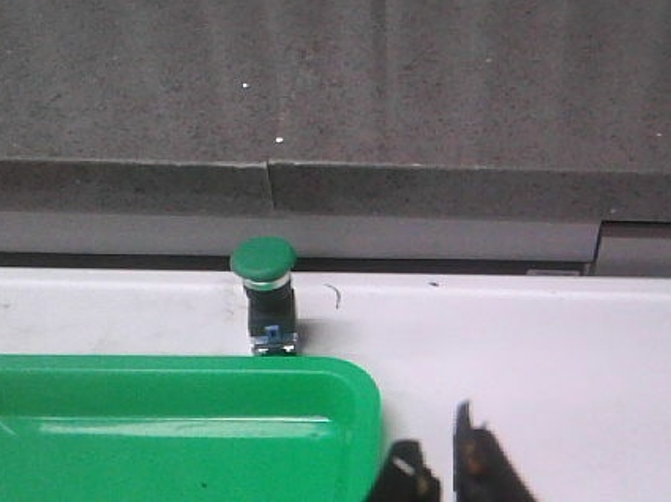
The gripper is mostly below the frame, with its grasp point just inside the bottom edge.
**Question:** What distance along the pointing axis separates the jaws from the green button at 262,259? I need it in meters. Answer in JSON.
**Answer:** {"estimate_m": 0.334}

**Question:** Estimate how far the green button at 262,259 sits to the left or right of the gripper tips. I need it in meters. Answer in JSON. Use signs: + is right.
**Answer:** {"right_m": -0.104}

